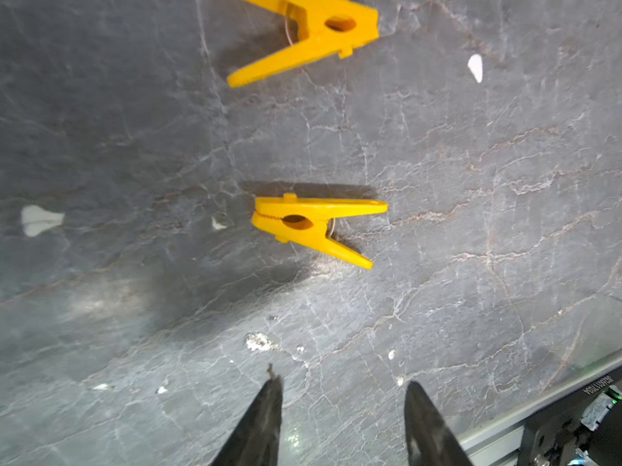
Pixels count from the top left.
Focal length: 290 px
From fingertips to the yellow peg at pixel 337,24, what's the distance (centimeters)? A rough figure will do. 12 centimeters
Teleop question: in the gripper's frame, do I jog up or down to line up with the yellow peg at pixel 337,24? up
